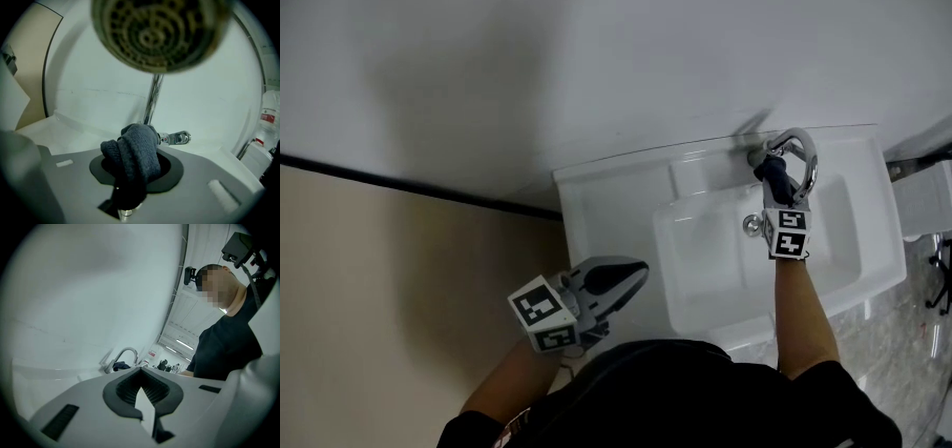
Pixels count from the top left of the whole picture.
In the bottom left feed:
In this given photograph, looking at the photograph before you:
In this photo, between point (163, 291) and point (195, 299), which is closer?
point (163, 291)

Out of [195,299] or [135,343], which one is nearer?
[135,343]

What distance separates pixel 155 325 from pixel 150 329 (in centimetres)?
24.8

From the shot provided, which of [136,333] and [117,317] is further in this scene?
[136,333]

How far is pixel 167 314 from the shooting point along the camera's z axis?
8.247 ft

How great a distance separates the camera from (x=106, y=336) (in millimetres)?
363

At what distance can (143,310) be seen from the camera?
61.4 cm

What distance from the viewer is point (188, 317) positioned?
217.3 cm

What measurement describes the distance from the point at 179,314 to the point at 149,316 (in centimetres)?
222.2

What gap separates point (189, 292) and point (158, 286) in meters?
1.254

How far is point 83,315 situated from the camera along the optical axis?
20.0 cm

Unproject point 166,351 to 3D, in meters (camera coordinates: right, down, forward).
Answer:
(2.883, 1.858, 6.836)

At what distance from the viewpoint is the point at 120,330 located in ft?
1.496

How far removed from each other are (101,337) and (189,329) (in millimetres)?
3480

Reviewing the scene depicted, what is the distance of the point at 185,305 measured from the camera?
1.842 metres

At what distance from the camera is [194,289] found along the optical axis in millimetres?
1203

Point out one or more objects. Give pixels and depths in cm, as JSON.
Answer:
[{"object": "faucet", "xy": [110, 366], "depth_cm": 45.4}]

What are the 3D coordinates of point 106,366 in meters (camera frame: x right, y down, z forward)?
(-0.266, 0.258, 0.475)
